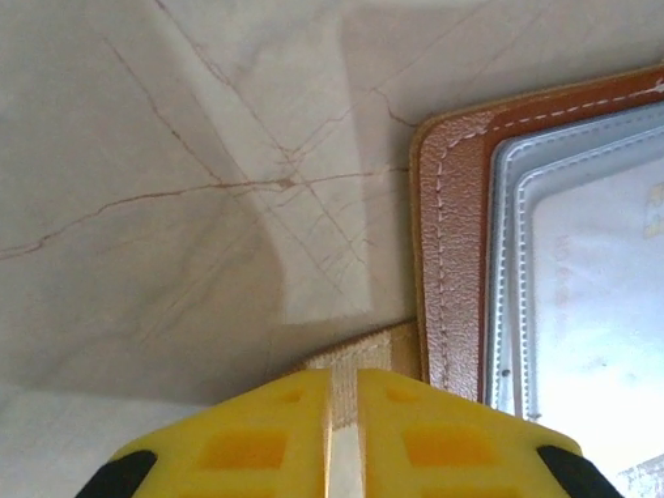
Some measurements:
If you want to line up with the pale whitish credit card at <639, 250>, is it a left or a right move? right
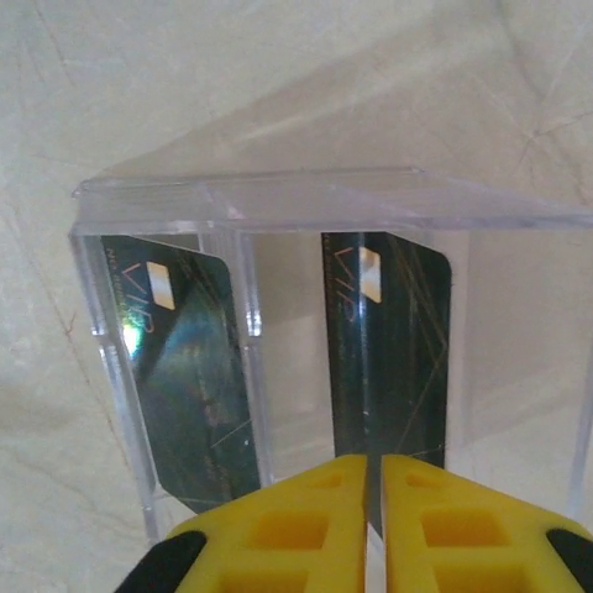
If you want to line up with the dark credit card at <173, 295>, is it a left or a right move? left
